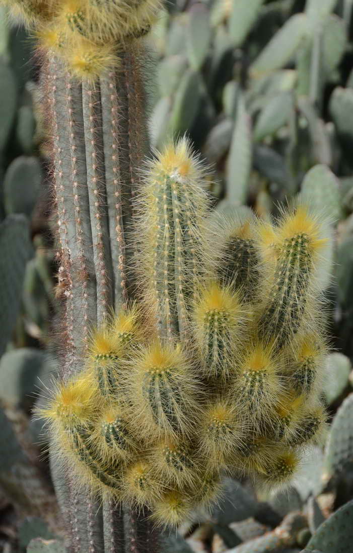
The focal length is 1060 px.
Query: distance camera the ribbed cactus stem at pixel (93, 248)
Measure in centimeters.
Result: Approximately 105.4 cm.
